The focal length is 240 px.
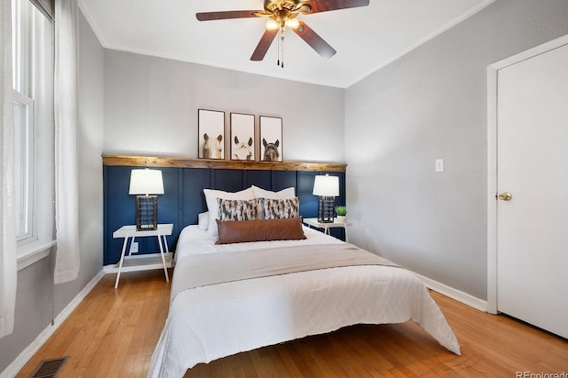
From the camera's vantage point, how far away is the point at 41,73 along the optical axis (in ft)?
5.67

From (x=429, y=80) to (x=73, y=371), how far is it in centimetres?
372

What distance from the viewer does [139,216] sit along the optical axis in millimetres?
2687

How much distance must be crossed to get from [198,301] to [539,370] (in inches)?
78.1

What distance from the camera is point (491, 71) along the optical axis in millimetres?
2110

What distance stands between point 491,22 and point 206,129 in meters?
3.06

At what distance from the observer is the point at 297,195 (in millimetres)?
3624

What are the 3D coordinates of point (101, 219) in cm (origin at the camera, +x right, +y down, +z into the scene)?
(-205, 34, 273)

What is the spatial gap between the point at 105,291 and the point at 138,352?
122 centimetres

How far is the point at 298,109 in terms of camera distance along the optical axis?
3.68m

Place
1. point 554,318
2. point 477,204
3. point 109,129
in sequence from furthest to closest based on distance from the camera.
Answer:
point 109,129 → point 477,204 → point 554,318

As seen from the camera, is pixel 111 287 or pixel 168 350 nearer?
pixel 168 350

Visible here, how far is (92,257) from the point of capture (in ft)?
8.17

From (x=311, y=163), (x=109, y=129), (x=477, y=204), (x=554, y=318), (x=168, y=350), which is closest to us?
(x=168, y=350)

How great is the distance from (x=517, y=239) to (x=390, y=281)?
128 cm

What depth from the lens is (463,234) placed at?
2.31 meters

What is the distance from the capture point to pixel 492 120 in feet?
6.91

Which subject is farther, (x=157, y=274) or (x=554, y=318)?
(x=157, y=274)

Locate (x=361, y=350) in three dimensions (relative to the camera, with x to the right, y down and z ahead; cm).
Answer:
(51, 105, 161)

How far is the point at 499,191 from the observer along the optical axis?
209cm

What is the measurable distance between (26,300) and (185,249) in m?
0.95

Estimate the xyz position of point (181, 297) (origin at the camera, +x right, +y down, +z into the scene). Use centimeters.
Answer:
(-52, 55, 124)

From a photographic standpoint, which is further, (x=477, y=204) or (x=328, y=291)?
(x=477, y=204)
